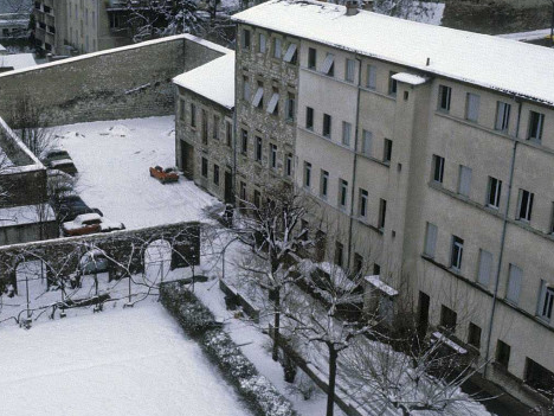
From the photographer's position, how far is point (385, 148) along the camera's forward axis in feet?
104

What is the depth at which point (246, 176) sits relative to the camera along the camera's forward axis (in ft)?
136

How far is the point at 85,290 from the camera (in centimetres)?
3440

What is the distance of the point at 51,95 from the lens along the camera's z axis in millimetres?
54506

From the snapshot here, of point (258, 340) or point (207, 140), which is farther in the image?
point (207, 140)

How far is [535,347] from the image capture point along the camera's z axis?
26.7m

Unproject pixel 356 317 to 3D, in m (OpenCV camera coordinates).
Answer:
(2.97, 4.06, 32.58)

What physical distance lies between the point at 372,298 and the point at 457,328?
11.4 ft

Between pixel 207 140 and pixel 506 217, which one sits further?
pixel 207 140

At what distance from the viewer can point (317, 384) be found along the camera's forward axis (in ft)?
95.2

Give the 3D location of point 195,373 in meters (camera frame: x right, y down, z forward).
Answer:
(-2.73, 5.57, 29.28)

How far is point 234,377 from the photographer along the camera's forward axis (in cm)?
2854

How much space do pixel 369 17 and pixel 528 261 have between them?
42.8ft

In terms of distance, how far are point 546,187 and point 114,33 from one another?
1915 inches

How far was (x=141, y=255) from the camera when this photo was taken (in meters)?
35.3

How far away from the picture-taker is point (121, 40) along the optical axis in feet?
224

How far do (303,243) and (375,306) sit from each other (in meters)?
3.45

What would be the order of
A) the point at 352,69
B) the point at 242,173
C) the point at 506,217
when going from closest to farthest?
the point at 506,217
the point at 352,69
the point at 242,173

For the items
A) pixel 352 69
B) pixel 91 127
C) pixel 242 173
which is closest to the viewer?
pixel 352 69

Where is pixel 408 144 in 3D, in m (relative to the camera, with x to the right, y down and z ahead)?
(4.45, -2.16, 29.63)

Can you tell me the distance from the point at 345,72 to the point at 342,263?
7454mm

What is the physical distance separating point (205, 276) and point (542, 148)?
1547 cm
